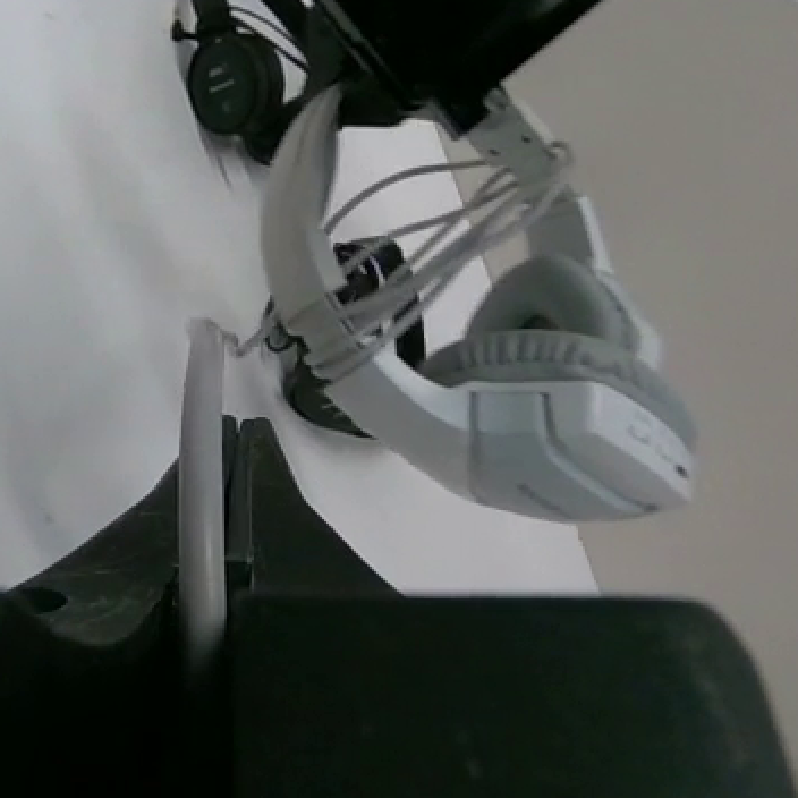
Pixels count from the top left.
Operator: whats the distance gripper tips -> the large white-and-grey over-ear headphones
[millimetres] No need to be exact.
Robot: 199 mm
